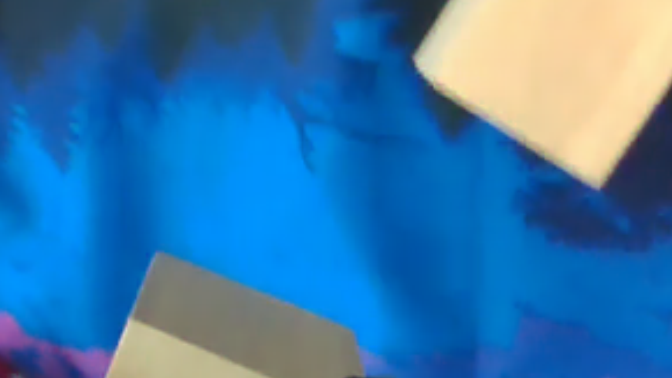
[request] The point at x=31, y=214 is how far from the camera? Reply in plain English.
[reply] The range from the camera to the point at x=31, y=214 is 0.407m.
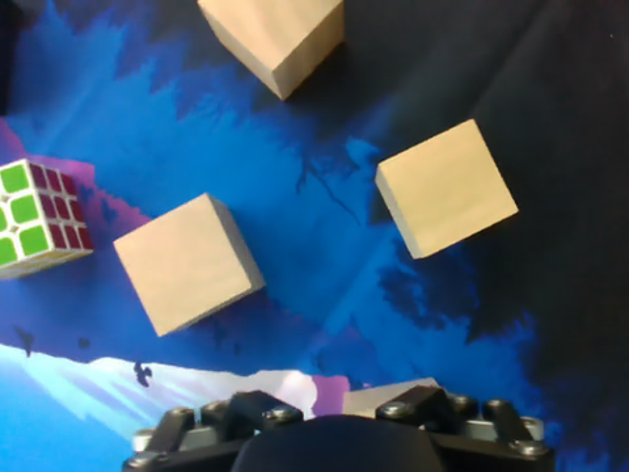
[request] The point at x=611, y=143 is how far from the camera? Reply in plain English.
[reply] The range from the camera to the point at x=611, y=143 is 0.379m.
